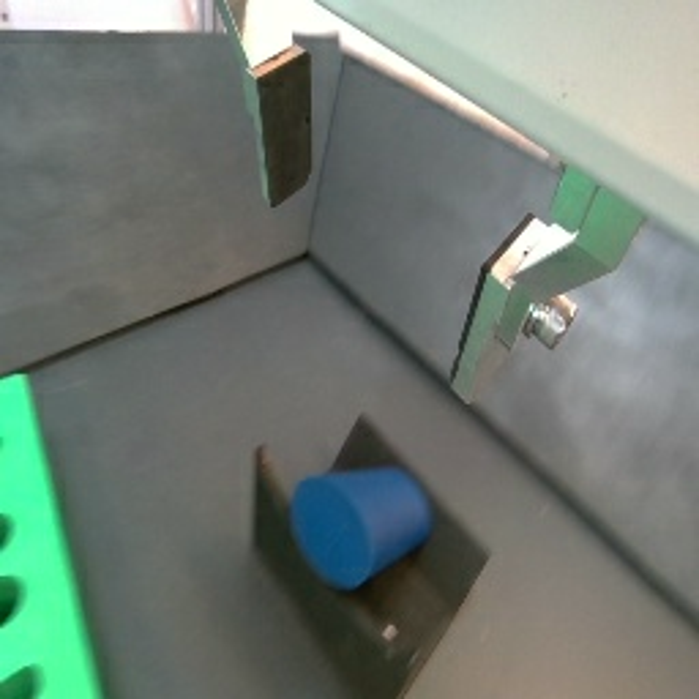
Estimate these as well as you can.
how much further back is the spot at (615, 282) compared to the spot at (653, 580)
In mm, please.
around 55 millimetres
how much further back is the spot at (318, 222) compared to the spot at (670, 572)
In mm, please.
around 206 millimetres
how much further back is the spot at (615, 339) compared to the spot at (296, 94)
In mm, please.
around 223 millimetres
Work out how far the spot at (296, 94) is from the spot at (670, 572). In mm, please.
around 374 millimetres
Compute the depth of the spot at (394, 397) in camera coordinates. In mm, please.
around 412 millimetres
